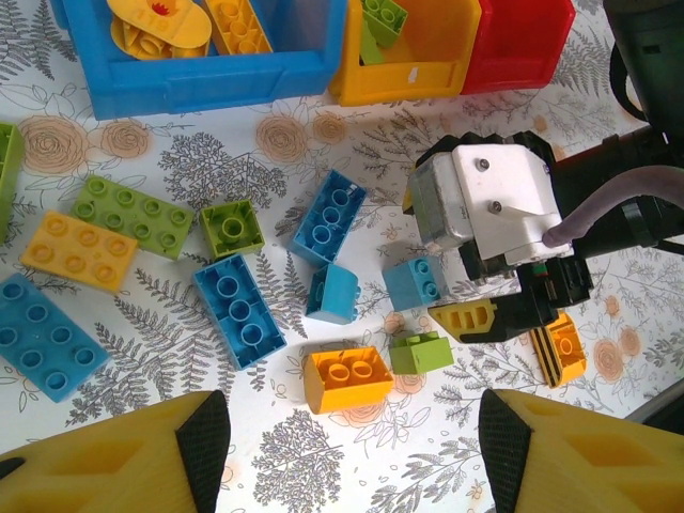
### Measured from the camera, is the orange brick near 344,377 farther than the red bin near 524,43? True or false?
False

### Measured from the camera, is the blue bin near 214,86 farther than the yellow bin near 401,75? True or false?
False

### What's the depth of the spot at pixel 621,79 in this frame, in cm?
17.9 centimetres

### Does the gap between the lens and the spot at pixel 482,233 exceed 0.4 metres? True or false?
False

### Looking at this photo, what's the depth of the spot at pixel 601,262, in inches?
16.7 inches

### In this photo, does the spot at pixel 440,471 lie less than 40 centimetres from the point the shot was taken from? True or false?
True

